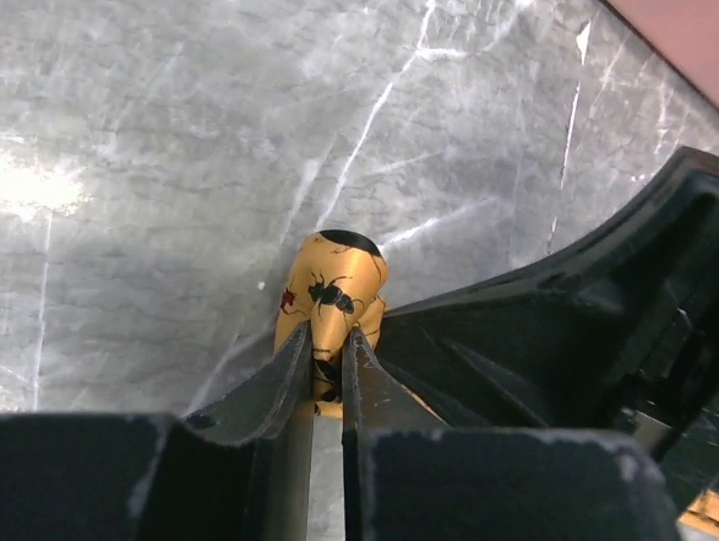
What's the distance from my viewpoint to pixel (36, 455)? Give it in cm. approximately 3.2 cm
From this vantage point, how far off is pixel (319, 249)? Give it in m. approximately 0.142 m
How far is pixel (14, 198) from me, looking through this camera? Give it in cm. approximately 13.2 cm
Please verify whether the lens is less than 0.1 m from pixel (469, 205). nope
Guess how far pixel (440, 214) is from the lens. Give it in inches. approximately 8.5 in
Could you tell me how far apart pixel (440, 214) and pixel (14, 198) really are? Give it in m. approximately 0.158 m
